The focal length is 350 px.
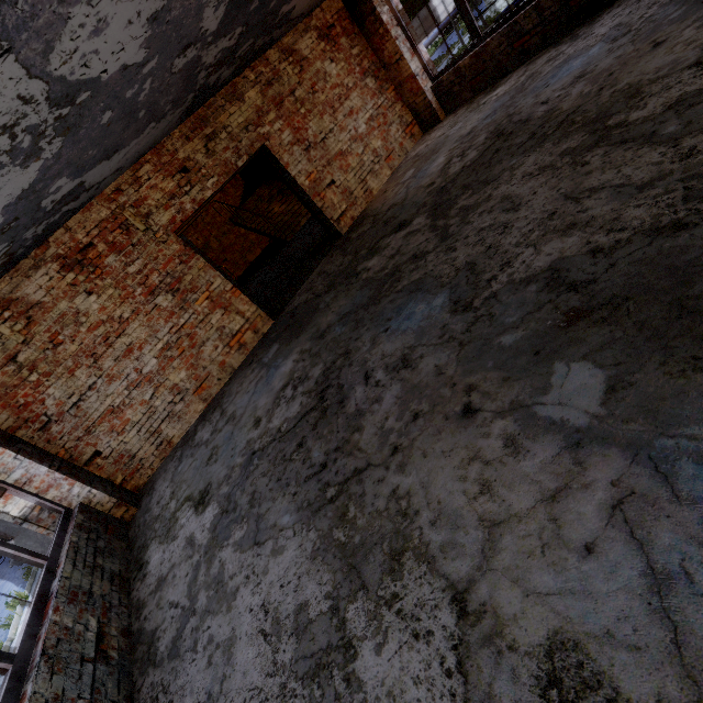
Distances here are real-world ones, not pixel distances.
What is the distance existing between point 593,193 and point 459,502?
2.60 meters

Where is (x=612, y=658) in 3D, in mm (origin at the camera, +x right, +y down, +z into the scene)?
(867, 1020, 1168)

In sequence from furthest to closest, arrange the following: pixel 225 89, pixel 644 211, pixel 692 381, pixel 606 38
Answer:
1. pixel 225 89
2. pixel 606 38
3. pixel 644 211
4. pixel 692 381

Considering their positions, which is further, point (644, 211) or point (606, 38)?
point (606, 38)

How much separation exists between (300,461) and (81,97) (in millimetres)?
3685

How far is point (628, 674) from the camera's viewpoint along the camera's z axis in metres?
1.12

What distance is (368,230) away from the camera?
6379mm

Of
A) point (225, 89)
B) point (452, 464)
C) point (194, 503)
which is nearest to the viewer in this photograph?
point (452, 464)

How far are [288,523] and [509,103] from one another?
6.74 m

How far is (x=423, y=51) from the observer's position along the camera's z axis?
7.65 m

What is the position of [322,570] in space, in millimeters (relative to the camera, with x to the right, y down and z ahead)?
(-182, 1367, 2193)

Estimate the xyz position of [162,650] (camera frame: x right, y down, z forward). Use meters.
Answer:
(-1.47, 2.32, 2.73)

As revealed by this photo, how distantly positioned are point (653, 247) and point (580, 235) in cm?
55

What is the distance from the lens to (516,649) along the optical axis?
1343mm

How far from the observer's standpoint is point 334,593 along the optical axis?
2.03 meters

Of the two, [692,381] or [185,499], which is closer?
[692,381]

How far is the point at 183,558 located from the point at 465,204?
4.90 metres

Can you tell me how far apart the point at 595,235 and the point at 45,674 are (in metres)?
4.80

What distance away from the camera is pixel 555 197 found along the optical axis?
3098mm

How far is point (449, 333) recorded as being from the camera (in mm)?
2861

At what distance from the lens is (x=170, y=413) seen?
5.80 metres

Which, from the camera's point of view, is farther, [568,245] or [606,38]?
[606,38]

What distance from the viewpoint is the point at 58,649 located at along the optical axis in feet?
8.46
